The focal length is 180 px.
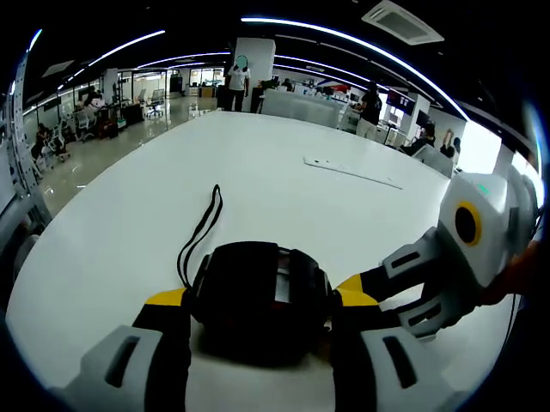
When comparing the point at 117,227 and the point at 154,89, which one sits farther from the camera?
the point at 154,89

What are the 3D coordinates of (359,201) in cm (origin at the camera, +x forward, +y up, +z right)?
(31.0, 1.3, 16.9)

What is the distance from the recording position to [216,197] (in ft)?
0.84

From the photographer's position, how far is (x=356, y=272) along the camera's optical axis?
0.600 ft

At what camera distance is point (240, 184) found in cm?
29.1

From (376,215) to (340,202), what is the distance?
7.3 cm

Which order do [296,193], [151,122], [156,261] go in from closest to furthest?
1. [156,261]
2. [296,193]
3. [151,122]

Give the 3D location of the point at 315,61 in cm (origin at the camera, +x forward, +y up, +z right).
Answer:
(439.4, 488.0, 154.0)

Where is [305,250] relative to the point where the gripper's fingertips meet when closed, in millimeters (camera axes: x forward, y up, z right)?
(88, 10, 38)

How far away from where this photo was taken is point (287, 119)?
85.3 centimetres

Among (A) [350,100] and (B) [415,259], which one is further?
(A) [350,100]

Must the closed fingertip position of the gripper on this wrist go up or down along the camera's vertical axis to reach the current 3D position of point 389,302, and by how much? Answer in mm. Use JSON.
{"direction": "down", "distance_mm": 48}

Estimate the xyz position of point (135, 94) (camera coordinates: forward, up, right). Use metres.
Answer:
(3.408, 3.331, -3.924)

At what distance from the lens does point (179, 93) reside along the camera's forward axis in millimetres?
4612

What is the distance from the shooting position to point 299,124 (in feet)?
2.65

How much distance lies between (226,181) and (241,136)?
0.27m

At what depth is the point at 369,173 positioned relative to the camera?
0.43m

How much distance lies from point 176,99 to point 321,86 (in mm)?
4832

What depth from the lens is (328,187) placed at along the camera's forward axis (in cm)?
33.0

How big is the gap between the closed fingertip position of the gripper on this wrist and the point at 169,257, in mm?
120

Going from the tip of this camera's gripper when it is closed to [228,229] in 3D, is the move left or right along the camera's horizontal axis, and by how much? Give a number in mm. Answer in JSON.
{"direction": "left", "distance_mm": 52}

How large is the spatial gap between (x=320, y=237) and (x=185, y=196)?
198mm

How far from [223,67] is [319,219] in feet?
21.07

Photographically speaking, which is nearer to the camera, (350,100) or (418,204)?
(418,204)

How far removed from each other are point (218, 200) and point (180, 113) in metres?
4.87

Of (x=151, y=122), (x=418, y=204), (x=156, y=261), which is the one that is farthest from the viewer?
(x=151, y=122)

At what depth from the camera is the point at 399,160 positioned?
0.68m
